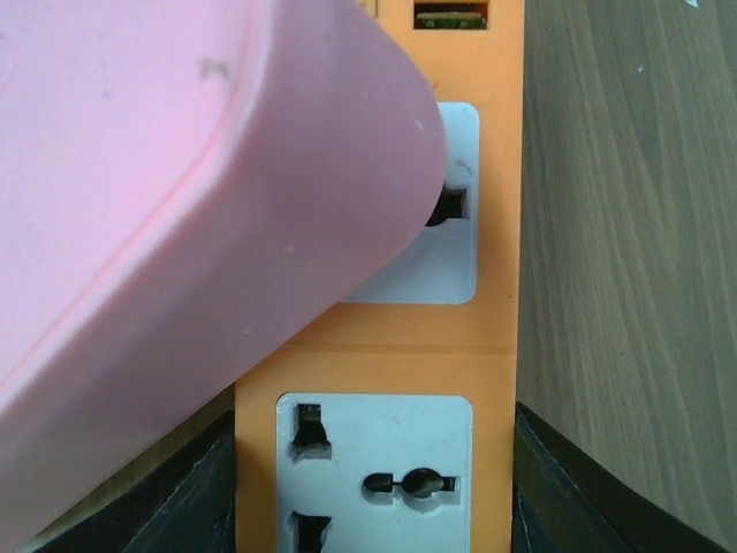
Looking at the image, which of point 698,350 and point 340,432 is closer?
point 340,432

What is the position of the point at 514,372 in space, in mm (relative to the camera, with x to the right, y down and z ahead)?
(24, 16, 76)

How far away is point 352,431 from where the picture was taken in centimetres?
7.7

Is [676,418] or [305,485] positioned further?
[676,418]

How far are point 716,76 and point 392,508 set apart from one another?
7.54 inches

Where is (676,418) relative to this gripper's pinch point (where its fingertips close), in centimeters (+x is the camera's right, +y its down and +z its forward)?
(8.9, 0.8, 3.5)

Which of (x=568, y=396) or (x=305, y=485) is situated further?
(x=568, y=396)

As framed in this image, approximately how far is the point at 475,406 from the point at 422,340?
0.014m

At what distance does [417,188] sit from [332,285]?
1.7 cm

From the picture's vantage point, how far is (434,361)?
7.6 centimetres

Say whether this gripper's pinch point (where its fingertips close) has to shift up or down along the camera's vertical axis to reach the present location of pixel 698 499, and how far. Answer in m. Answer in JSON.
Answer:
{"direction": "down", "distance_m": 0.029}

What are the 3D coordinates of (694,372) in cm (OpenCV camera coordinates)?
(9.8, 2.9, 13.5)

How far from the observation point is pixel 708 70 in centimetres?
16.6

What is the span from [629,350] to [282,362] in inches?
4.29

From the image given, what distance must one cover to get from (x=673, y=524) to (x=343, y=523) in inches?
1.93

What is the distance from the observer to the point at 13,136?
56 millimetres

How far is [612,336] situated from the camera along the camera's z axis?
13.5cm

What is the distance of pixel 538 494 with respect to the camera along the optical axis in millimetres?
72

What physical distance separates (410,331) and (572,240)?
0.090 m

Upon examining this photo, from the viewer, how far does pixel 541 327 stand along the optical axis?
0.133m

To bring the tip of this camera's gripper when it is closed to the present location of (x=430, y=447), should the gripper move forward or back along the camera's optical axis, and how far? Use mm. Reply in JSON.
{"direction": "back", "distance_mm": 20}

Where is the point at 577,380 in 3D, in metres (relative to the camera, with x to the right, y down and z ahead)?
(0.060, 0.030, 0.130)

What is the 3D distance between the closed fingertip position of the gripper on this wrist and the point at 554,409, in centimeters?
6.1

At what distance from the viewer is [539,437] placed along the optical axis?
75 millimetres

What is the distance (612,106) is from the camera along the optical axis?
157 mm
